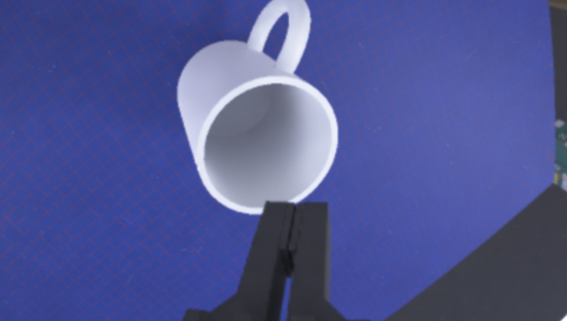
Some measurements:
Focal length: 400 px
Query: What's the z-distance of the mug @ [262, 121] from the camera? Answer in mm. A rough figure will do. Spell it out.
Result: Two hundred seventy-two millimetres.
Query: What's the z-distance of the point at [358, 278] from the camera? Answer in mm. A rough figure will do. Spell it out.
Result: Three hundred ninety-three millimetres.
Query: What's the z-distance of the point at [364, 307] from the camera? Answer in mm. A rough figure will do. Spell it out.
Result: Four hundred nineteen millimetres.
